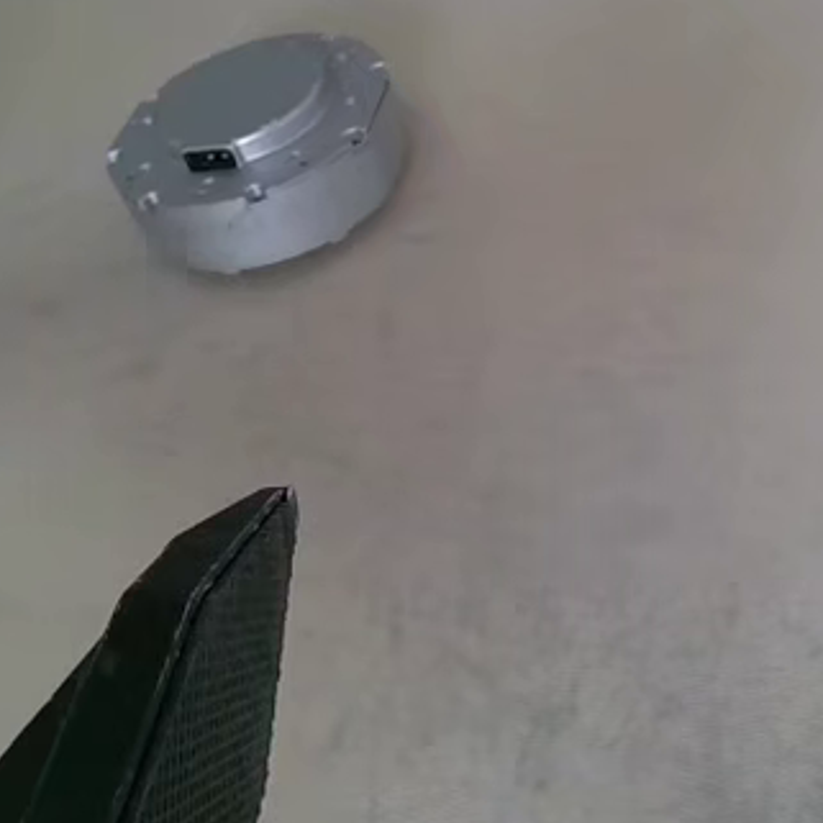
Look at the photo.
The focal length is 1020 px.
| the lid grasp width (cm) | 9.0 |
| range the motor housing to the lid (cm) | 2.0 |
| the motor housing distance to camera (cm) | 29.9 |
